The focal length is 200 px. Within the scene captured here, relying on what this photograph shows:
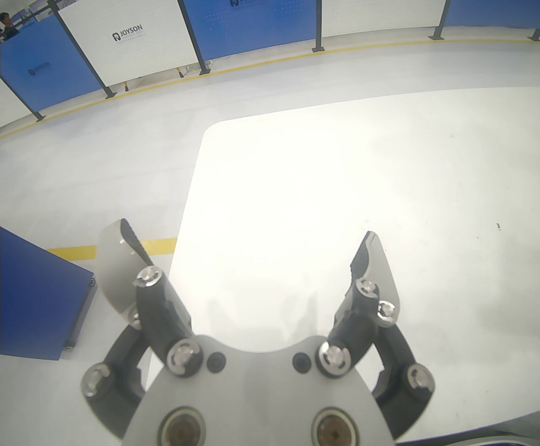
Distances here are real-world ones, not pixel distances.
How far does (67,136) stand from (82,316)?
99.41 inches

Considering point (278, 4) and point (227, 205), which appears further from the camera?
point (278, 4)

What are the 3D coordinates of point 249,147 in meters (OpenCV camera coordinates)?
(-0.028, -0.168, 0.451)

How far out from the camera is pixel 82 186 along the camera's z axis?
1.662 metres

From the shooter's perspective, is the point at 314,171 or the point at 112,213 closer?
the point at 314,171

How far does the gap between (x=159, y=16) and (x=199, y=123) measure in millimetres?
1451

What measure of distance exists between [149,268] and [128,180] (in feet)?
6.053

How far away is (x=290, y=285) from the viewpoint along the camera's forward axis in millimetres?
268

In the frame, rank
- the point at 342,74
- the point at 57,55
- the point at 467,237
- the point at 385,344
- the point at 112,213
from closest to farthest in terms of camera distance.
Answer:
the point at 385,344
the point at 467,237
the point at 112,213
the point at 342,74
the point at 57,55

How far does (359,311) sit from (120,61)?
3.710 metres

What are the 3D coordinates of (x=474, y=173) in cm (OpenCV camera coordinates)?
(36.0, -8.4, 31.7)

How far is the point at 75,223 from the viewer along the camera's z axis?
4.690 feet

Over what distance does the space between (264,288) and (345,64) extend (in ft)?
8.720

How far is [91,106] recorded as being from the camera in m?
2.792

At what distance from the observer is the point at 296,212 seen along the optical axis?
33.2 centimetres

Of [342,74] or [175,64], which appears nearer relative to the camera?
[342,74]

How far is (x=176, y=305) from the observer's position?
0.085m

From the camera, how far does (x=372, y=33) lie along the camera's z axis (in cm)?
223.6

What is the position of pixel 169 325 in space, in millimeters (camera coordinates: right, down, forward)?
(-33, 37, 71)

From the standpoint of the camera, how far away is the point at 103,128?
226.2 centimetres

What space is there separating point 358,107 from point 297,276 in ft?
1.449

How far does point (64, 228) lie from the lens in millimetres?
1420

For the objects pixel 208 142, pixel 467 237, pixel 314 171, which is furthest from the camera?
pixel 208 142
